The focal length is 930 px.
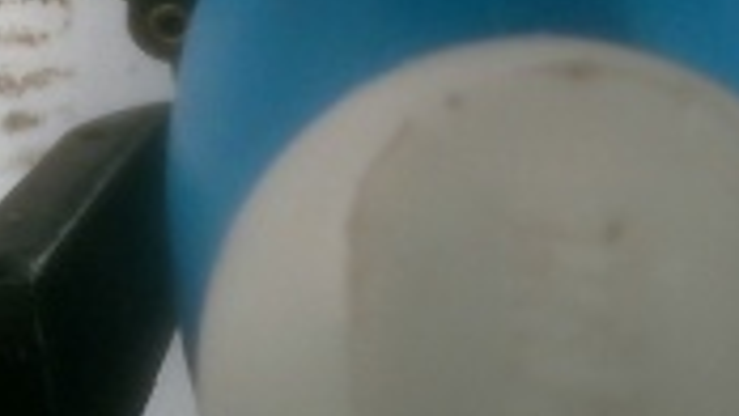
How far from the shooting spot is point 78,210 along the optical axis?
3.57 inches

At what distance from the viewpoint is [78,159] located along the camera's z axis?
4.01 inches

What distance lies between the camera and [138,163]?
0.338ft

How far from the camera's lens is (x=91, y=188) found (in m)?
0.094

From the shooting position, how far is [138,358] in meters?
0.104

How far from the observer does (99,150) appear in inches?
4.05

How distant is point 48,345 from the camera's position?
0.272 ft

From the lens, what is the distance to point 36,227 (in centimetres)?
8.7
